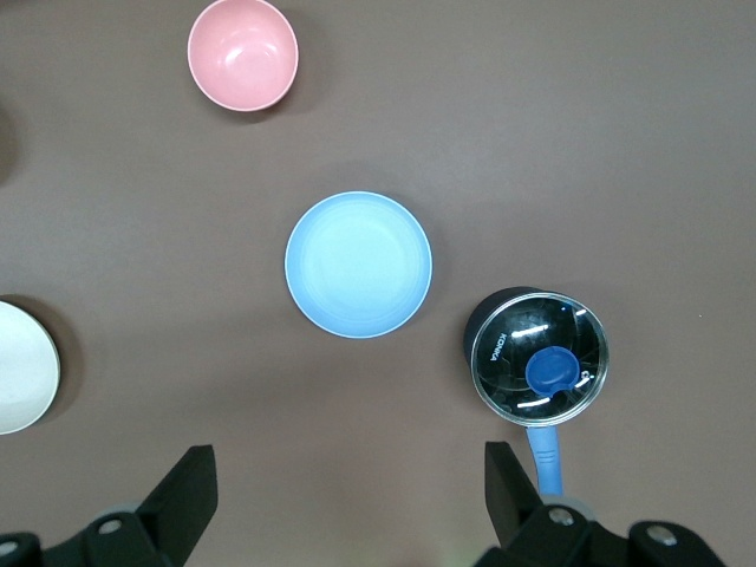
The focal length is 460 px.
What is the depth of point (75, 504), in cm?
69.1
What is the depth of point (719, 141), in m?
0.604
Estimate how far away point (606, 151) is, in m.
0.610
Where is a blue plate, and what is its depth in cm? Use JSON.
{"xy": [358, 262], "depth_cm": 63.6}
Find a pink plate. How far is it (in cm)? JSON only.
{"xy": [242, 50], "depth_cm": 59.9}
